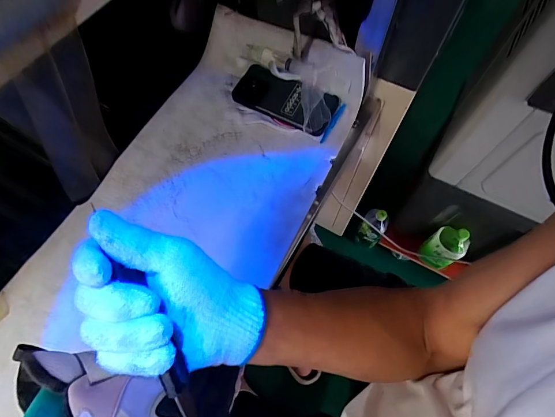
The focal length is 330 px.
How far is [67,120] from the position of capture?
0.391 metres

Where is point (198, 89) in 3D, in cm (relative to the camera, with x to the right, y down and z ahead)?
(-13.5, -20.4, 55.9)

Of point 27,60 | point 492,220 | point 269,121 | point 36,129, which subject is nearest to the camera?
point 27,60

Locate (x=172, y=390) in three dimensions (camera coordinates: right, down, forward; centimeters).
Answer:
(-7.2, 12.4, 22.3)

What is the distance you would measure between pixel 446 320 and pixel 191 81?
20.38 inches

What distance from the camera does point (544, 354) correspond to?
0.646ft

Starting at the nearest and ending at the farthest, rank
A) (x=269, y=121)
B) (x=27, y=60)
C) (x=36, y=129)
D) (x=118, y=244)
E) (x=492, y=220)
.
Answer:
(x=118, y=244), (x=27, y=60), (x=36, y=129), (x=269, y=121), (x=492, y=220)

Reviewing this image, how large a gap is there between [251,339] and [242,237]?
0.210m

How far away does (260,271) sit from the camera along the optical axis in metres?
0.453

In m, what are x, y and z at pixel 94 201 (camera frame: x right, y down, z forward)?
(-0.262, -0.009, 0.467)

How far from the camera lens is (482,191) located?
72.9 centimetres

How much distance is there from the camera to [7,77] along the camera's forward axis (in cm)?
31.8

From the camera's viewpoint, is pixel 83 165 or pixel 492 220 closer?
pixel 83 165

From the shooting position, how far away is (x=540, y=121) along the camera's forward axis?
0.545 metres

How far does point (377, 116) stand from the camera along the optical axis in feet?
2.060

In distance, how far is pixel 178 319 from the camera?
9.42 inches

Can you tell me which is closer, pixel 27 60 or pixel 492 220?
pixel 27 60

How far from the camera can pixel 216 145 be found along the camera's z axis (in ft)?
1.709

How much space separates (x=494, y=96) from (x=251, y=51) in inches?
16.60

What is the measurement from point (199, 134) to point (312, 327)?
35.6 cm

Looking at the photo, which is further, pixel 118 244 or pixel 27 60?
pixel 27 60

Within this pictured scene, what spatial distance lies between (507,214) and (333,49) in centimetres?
56.8

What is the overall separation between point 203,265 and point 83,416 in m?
0.119
